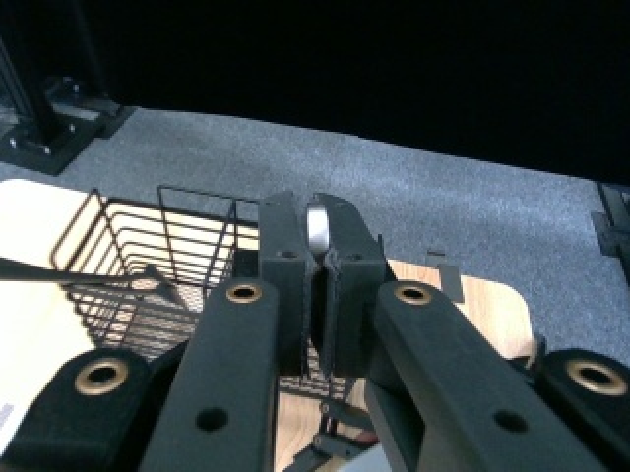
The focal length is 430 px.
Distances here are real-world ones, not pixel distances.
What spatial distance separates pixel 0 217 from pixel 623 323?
144.9 centimetres

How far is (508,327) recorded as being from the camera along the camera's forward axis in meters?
0.42

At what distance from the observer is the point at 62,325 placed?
364mm

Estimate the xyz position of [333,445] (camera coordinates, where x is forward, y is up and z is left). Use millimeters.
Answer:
(282, -138, -12)

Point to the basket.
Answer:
[154,266]

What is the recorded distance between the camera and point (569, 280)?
4.317 feet

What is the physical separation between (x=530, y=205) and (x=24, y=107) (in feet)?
5.64

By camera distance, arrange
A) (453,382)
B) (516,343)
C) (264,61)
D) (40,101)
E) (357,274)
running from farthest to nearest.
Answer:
1. (40,101)
2. (264,61)
3. (516,343)
4. (357,274)
5. (453,382)

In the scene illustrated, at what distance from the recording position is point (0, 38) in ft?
3.75

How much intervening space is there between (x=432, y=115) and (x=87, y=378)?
1106mm

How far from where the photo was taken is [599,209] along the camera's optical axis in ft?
5.02

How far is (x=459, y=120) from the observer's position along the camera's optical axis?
1.06 m

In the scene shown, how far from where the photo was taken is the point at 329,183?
149.5 centimetres

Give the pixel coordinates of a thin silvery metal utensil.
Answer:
(317, 225)

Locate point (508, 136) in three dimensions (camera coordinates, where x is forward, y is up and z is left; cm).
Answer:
(106.8, 23.9, -46.1)

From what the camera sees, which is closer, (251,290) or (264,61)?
(251,290)

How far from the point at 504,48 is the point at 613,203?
924 mm

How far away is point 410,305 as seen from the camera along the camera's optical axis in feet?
0.24

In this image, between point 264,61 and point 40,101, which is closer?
point 264,61
